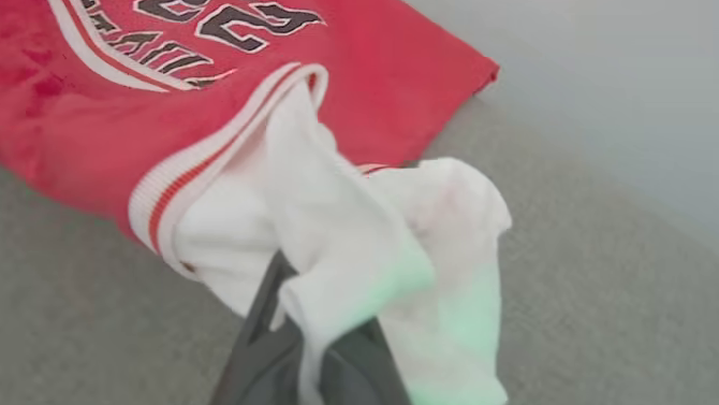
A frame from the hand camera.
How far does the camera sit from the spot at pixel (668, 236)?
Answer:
12.7 in
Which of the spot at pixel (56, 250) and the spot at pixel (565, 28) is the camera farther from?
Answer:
the spot at pixel (565, 28)
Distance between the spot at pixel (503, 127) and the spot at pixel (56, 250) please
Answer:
10.3 in
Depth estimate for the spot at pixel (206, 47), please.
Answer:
11.4 in
